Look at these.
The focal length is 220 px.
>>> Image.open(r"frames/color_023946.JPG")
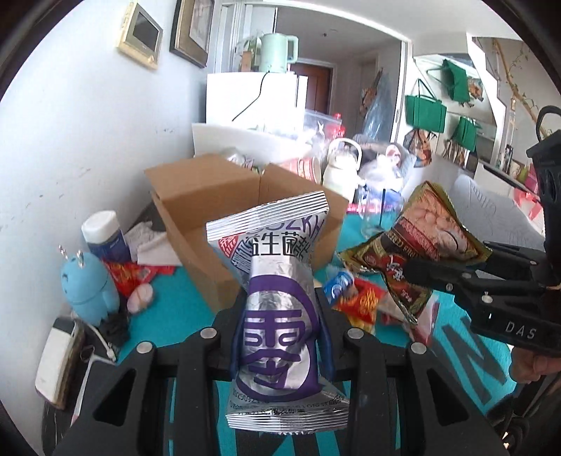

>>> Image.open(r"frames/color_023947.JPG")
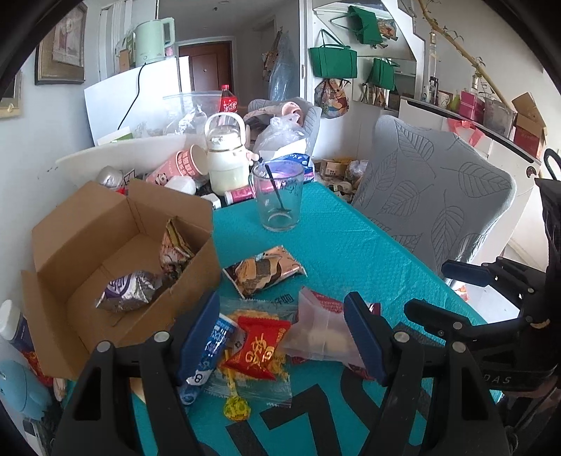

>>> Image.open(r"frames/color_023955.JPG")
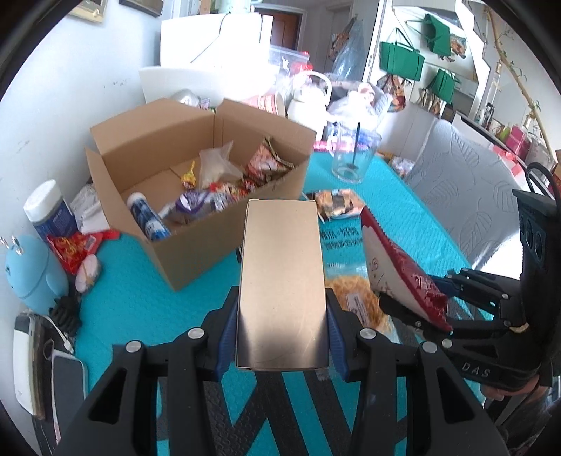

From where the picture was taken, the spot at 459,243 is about 17.2 inches away.
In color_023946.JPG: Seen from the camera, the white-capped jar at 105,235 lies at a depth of 10.9 inches.
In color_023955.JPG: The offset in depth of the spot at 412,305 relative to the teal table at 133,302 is -3.7 inches.
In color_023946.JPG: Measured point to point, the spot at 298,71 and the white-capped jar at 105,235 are 158.8 inches apart.
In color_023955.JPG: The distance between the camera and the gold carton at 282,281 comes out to 4.2 inches.
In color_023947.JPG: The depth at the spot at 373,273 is 12.0 inches.
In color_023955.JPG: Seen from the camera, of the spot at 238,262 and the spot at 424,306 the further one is the spot at 238,262.
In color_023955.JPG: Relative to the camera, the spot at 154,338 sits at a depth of 6.9 inches.
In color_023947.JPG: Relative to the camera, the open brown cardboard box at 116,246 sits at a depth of 12.9 inches.
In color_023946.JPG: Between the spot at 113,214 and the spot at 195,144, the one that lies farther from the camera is the spot at 195,144.
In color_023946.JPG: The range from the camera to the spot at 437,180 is 72.5 inches.
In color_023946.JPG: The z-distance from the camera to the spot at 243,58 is 34.7 inches.
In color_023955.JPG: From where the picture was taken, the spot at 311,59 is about 93.1 inches away.
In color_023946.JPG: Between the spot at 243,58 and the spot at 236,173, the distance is 37.3 inches.
